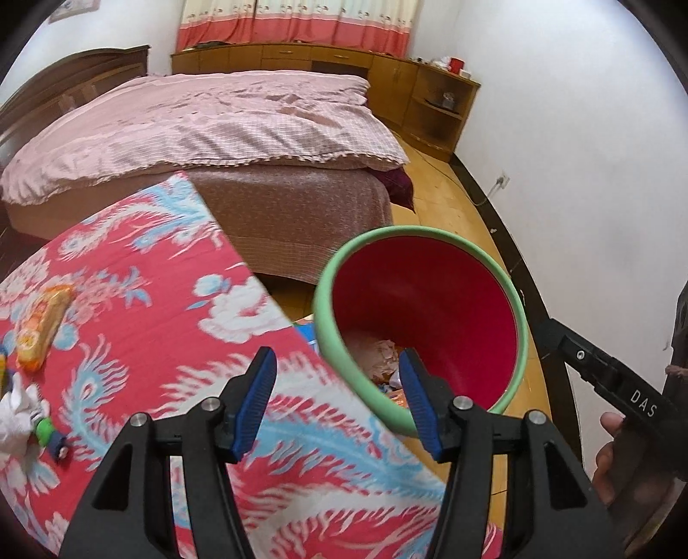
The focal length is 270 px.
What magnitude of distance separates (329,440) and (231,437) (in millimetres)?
96

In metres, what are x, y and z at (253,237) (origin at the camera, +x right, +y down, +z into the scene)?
(-0.216, -0.118, 0.625)

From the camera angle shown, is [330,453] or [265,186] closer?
[330,453]

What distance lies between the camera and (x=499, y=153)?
129.0cm

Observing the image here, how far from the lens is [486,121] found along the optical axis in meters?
1.399

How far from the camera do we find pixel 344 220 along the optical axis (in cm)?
60.1

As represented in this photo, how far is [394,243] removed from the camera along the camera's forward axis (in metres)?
0.315

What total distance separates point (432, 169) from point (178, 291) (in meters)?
2.038

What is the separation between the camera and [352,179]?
560mm

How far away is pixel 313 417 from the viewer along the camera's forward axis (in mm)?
149

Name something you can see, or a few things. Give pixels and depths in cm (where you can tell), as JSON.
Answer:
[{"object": "white wall", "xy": [581, 172]}, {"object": "orange snack wrapper", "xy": [41, 327]}, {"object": "red flowered cloth", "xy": [142, 318], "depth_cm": 16.7}, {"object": "pink quilt", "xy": [207, 129], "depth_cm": 52.8}]

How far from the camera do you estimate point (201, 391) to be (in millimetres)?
146

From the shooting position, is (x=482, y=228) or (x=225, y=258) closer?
(x=225, y=258)

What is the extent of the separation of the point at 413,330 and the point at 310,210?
0.344m

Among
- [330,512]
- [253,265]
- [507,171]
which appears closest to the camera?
[330,512]

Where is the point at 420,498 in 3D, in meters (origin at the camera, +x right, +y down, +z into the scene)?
(0.050, 0.134, 0.120)

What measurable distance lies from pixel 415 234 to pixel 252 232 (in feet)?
1.434

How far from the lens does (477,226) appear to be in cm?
140.7
